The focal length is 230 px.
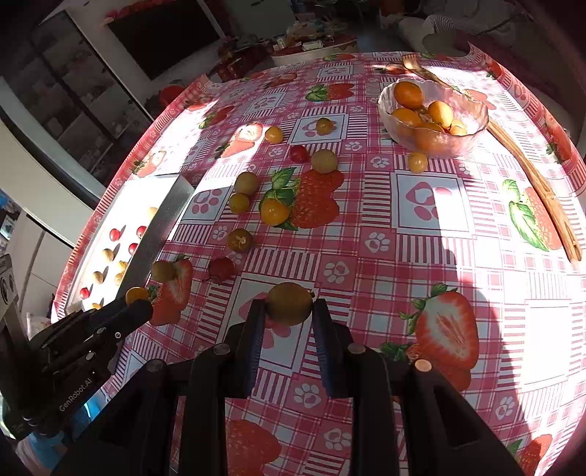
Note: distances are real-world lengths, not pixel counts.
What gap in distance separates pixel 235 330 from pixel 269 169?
203 mm

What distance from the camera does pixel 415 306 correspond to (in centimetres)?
13.4

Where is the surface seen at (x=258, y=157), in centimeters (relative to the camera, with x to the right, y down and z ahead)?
(-3.6, -11.8, 27.0)

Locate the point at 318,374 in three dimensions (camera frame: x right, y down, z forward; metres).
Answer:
(0.021, 0.084, 0.136)

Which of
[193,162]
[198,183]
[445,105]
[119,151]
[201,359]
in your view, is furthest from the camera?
[119,151]

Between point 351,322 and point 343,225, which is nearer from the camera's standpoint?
point 351,322

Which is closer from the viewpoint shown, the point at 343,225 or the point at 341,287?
the point at 341,287

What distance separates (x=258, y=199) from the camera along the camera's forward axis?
0.765 feet

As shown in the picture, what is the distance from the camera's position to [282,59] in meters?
1.272

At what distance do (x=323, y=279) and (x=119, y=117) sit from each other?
7.273 feet

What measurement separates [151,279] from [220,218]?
4.56 inches

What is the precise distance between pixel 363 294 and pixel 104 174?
203.8 cm

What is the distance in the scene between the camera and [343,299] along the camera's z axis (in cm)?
15.5

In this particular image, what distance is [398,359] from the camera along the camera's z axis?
0.123 metres

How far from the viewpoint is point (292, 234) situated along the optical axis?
0.647 ft

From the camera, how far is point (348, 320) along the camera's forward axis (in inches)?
5.80

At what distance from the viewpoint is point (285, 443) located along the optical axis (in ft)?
0.381

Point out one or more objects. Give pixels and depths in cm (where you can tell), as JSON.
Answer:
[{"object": "greenish-yellow fruit", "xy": [289, 303], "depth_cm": 11.5}, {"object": "glass bowl", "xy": [473, 126]}, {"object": "long wooden fork", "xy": [542, 188]}]
